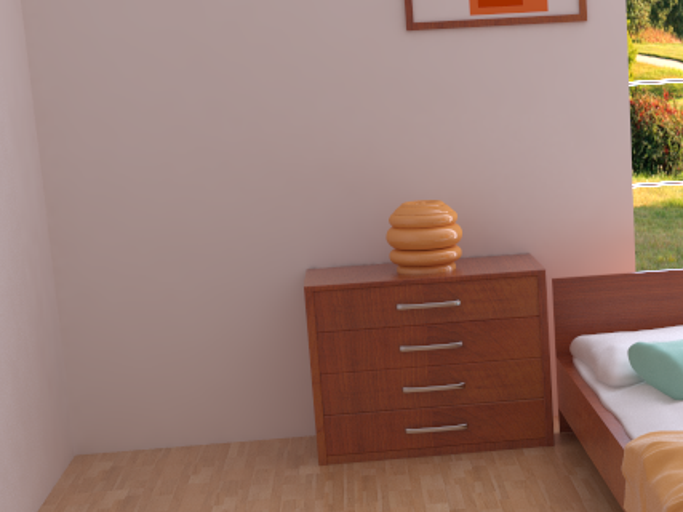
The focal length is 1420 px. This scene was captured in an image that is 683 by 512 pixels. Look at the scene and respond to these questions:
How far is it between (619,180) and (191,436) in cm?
182

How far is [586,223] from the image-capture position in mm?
5151

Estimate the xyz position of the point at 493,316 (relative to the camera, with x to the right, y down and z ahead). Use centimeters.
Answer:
(51, 20, 478)

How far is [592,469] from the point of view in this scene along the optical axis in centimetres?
453

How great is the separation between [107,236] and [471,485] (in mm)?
1616

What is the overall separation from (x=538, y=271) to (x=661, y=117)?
272 centimetres

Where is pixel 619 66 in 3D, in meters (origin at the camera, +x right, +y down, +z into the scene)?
(1.00, -0.68, 5.08)

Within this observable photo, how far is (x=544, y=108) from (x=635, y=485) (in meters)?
1.89

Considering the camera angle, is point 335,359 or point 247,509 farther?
point 335,359

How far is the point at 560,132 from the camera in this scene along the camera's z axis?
16.8ft

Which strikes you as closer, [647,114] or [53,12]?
[53,12]

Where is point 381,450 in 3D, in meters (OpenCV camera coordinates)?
(0.14, 0.67, 4.85)

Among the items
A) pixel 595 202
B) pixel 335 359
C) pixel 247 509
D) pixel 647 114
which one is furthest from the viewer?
pixel 647 114

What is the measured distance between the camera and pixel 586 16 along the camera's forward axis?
199 inches

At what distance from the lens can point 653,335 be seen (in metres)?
4.67

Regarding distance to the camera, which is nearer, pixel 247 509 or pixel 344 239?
pixel 247 509

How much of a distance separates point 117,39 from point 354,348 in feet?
4.43

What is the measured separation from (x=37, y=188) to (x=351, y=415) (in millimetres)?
1330

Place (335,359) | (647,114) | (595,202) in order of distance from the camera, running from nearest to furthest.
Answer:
(335,359) → (595,202) → (647,114)

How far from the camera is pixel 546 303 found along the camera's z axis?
4.77m

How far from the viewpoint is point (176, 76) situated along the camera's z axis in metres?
5.08

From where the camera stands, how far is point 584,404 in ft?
14.4

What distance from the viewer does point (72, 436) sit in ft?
17.2
